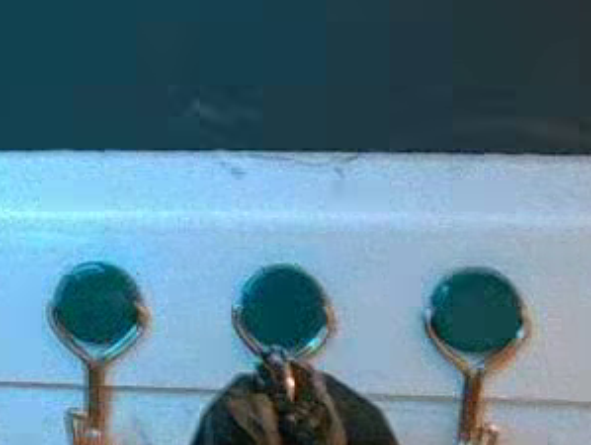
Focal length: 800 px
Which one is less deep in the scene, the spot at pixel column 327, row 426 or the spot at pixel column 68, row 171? The spot at pixel column 327, row 426
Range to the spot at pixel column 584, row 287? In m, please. 0.171 m
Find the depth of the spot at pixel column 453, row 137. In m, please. 0.183 m
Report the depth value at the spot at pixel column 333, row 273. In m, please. 0.173 m
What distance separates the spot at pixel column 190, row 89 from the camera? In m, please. 0.188 m
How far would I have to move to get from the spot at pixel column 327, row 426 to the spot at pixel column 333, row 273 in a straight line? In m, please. 0.088 m
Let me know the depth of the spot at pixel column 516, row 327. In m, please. 0.169 m
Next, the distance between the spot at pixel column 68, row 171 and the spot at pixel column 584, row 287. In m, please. 0.114 m
